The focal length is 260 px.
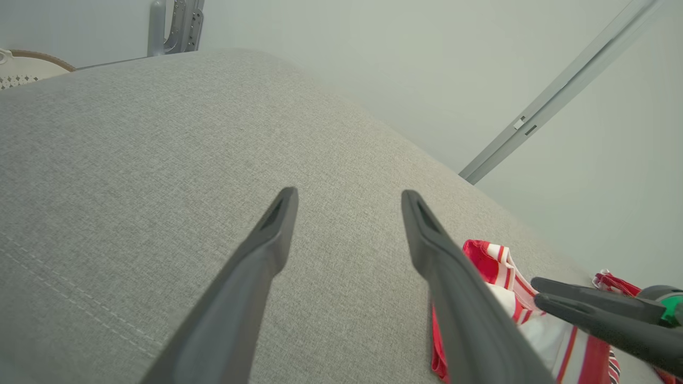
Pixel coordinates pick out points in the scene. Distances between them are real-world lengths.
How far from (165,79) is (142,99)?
44mm

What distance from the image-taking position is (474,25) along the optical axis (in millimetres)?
590

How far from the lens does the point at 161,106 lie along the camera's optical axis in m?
0.233

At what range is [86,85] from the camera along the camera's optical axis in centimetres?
20.8

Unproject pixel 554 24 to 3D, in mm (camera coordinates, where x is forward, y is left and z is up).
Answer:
(549, -472, 357)

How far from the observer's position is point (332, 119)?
368mm

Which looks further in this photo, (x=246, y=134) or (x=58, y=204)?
(x=246, y=134)

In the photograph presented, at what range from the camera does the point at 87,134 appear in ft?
0.592

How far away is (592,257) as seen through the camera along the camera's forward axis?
2.485ft

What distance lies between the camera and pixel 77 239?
0.458ft

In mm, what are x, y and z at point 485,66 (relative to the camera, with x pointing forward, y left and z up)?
(626, -351, 290)

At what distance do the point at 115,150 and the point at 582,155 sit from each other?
0.919 m

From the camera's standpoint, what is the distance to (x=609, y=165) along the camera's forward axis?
64.2 centimetres

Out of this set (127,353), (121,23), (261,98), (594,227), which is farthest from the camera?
(594,227)

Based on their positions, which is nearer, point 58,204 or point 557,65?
point 58,204

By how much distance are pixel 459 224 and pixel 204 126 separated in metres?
0.311

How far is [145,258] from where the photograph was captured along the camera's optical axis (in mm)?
155

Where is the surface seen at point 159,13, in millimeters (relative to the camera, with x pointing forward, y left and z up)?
(563, 407, 389)

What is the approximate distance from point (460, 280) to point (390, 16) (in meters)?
0.709

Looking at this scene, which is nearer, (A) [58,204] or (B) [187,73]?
(A) [58,204]

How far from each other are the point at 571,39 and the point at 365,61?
1.538 feet

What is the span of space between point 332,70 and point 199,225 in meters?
0.646

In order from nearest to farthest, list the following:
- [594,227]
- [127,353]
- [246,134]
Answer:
1. [127,353]
2. [246,134]
3. [594,227]
